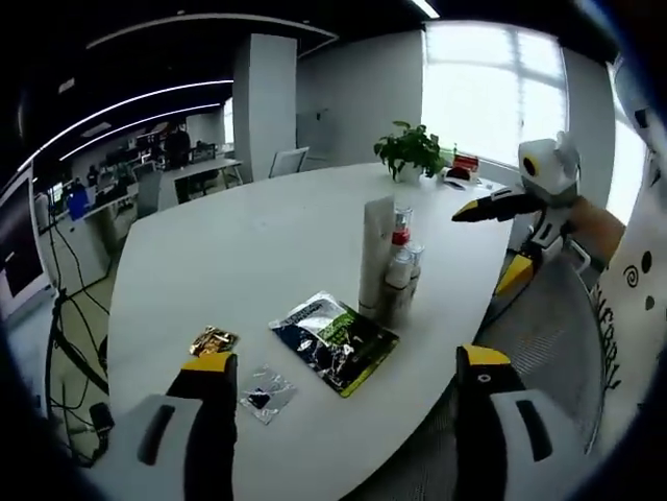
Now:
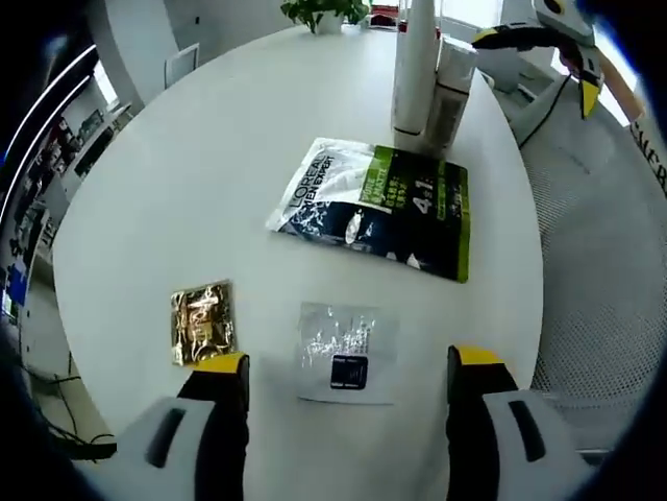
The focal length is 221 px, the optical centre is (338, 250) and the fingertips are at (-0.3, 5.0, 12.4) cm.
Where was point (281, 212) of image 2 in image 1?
[279, 321]
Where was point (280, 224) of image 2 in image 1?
[275, 327]
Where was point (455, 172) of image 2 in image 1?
[389, 338]
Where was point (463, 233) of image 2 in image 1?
[363, 374]
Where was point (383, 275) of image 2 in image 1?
[303, 371]
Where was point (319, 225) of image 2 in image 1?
[290, 336]
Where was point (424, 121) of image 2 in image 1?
[374, 302]
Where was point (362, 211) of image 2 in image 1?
[314, 339]
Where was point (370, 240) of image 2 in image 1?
[308, 353]
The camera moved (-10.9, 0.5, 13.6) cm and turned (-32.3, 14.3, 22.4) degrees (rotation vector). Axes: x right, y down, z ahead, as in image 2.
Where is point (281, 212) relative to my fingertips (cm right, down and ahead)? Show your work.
Match in image 1: (279, 321)
Lens distortion: small
With the camera's turn undone = (279, 321) rotated by (32.3, -14.3, -22.4) degrees = (228, 226)
Shift in x = 228 − 281 = -53 px
Pixels from centre = 228 − 338 = -110 px
Depth = (focal length × move right − pixels from centre × move ahead) / shift = (221 × (-10.9) − (-110) × 13.6) / (-53) = (-2408.9 − (-1496)) / (-53) = -912.9 / (-53) = 17.2 cm
Right of the camera ≈ -4.6 cm
Down from the camera ≈ -3.1 cm
Offset = (right, down, depth) − fingertips = (-4.6, -3.1, 17.2) − (-0.3, 5.0, 12.4) = (-4.3, -8.1, 4.8) cm
Would closing now pinch that exact spot? no
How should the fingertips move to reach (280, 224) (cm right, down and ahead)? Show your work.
Match in image 1: (275, 327)
Lens distortion: small
With the camera's turn undone = (275, 327) rotated by (32.3, -14.3, -22.4) degrees = (228, 233)
Shift in x = 228 − 280 = -52 px
Pixels from centre = 228 − 338 = -110 px
Depth = (focal length × move right − pixels from centre × move ahead) / shift = (221 × (-10.9) − (-110) × 13.6) / (-52) = (-2408.9 − (-1496)) / (-52) = -912.9 / (-52) = 17.6 cm
Right of the camera = (x − centre x) × depth / focal length = (280 − 338) × 17.6 / 221 = -4.6 cm
Down from the camera = (y − centre y) × depth / focal length = (224 − 250) × 17.6 / 221 = -2.1 cm
Offset = (right, down, depth) − fingertips = (-4.6, -2.1, 17.6) − (-0.3, 5.0, 12.4) = (-4.3, -7.1, 5.2) cm
Would closing now pinch that exact spot? no
